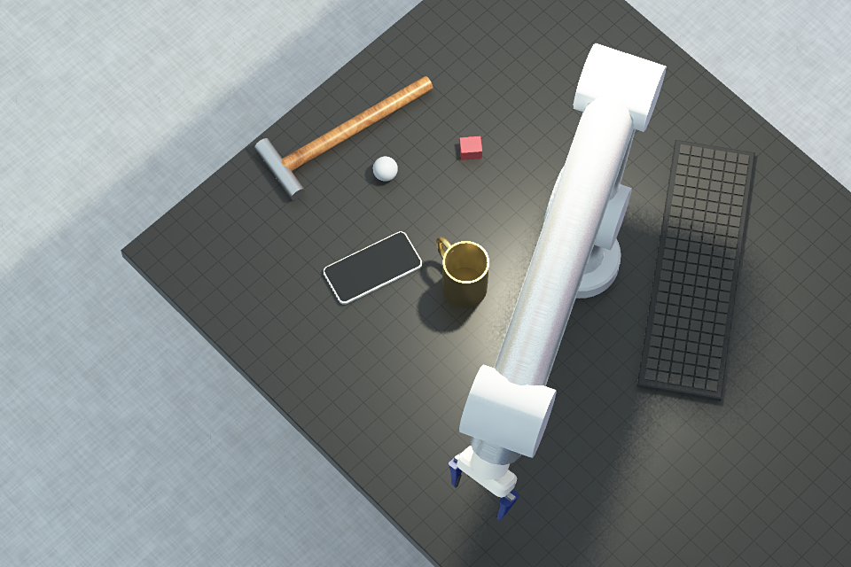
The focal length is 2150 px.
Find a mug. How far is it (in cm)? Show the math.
Pixel: (464, 272)
Endpoints: (462, 241), (462, 307)
Size in pixels = 307 - 241 = 66 px
True size ~ 10.6 cm
Depth = focal length * true size / size in pixels = 2150 * 10.6 / 66 = 345.3 cm
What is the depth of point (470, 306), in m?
3.368
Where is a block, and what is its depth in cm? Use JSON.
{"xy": [471, 148], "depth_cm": 346.2}
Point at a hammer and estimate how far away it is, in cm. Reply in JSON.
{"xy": [334, 137], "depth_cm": 347.0}
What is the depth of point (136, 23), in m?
4.292
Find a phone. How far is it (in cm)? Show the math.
Pixel: (372, 267)
Endpoints: (332, 287), (413, 248)
Size in pixels = sqrt((413 - 332)**2 + (287 - 248)**2) = 90 px
True size ~ 14.4 cm
Depth = focal length * true size / size in pixels = 2150 * 14.4 / 90 = 344.0 cm
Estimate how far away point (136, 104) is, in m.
4.215
